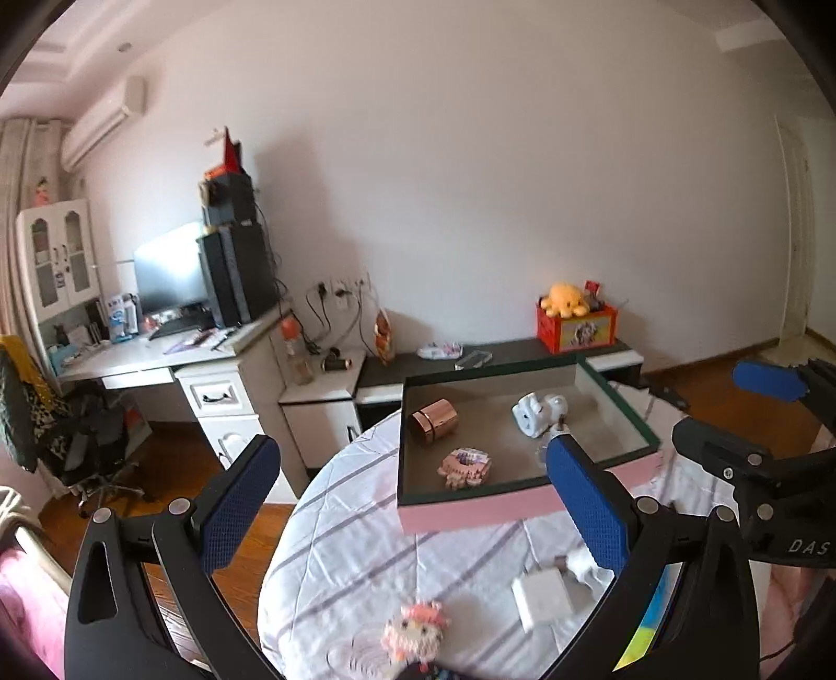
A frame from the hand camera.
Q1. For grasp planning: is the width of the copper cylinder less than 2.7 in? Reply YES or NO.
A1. YES

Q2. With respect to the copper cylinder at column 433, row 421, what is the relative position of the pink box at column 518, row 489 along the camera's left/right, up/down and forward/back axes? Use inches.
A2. right 2.6 in, down 1.4 in and back 5.2 in

